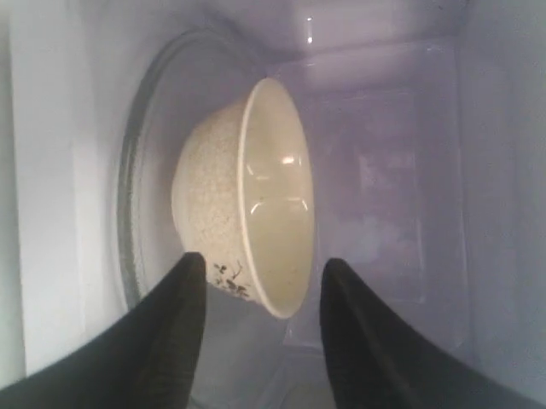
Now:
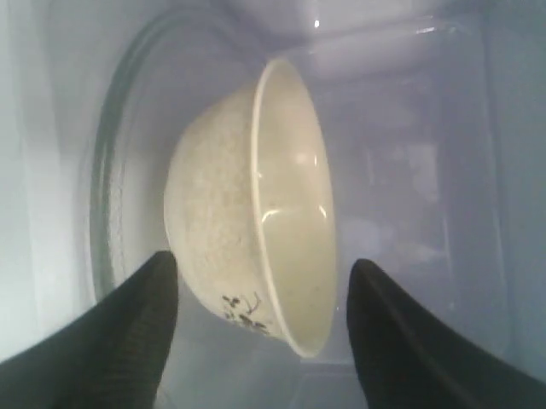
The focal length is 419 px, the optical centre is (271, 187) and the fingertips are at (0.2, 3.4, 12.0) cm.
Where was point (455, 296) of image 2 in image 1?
[425, 291]
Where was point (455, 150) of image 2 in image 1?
[432, 156]
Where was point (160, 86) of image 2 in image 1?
[175, 94]
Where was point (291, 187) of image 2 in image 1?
[278, 183]
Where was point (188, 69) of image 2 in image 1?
[197, 80]
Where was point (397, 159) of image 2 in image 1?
[383, 163]
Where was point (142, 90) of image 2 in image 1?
[161, 98]
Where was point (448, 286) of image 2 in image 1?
[419, 280]
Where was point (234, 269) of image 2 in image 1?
[223, 243]
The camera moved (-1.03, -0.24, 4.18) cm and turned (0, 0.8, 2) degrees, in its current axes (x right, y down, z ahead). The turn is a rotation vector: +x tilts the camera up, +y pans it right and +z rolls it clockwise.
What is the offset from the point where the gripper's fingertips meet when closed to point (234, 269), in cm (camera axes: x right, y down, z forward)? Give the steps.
In image 1: (223, 243)
Lens distortion: small
Without the rotation = (223, 243) rotated by (0, -0.8, -2) degrees = (219, 245)
Disparity in y = 245 - 269 = -24 px
Pixels from centre = 245 - 187 = 58 px
Depth = (focal length · move down - pixels from centre · move ahead) / disparity = (419 · (-0.24) - 58 · 4.18) / (-24) = (-100.56 - 242.44) / (-24) = -343 / (-24) = 14.3 cm
Right of the camera = (x - centre x) · depth / focal length = (234 - 271) · 14.3 / 419 = -1.3 cm
Down from the camera = (y - centre y) · depth / focal length = (269 - 187) · 14.3 / 419 = 2.8 cm
From the fingertips = (right, down, depth) - fingertips = (-1.3, 2.8, 14.3) - (0.2, 3.4, 12.0) = (-1.5, -0.6, 2.3) cm
Would closing now pinch that exact spot? no
